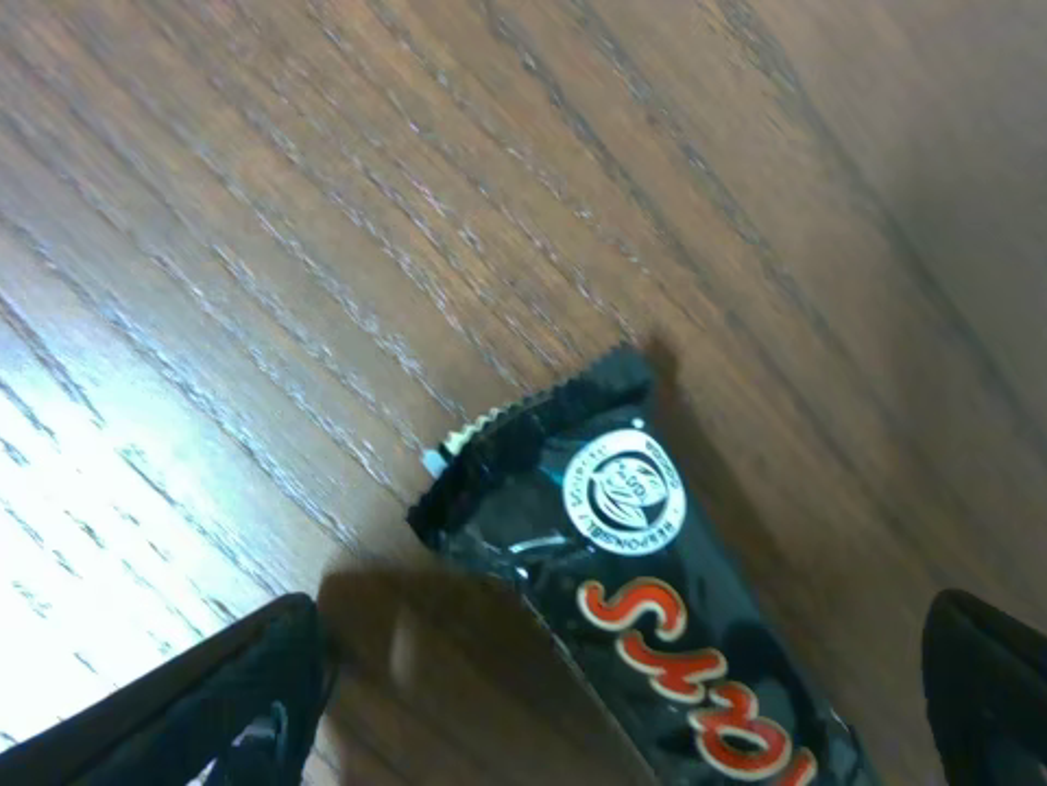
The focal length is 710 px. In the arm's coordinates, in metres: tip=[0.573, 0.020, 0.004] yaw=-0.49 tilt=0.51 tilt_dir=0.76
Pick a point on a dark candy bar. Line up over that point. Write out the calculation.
Dark candy bar: pixel (559, 511)
Spot straight below the gripper: (611, 649)
Gap right in the picture ≈ -0.008 m
Gap up in the picture ≈ 0.019 m
Picture right, in the arm's axes = (cos(yaw), sin(yaw)) = (cos(-0.49), sin(-0.49)) = (0.882, -0.471)
Picture up, in the arm's axes = (-sin(yaw), cos(yaw)) = (0.471, 0.882)
Move = gap right × picture right + gap up × picture up = -0.008 × (0.882, -0.471) + 0.019 × (0.471, 0.882) = (0.002, 0.021) m
Goal = tip + move = (0.573, 0.020) + (0.002, 0.021) = (0.575, 0.041) m
Distance to move = √(0.002² + 0.021²) = 0.021 m
Lined up before moving (within 0.02 m)? 0.021 ≥ 0.02, so no
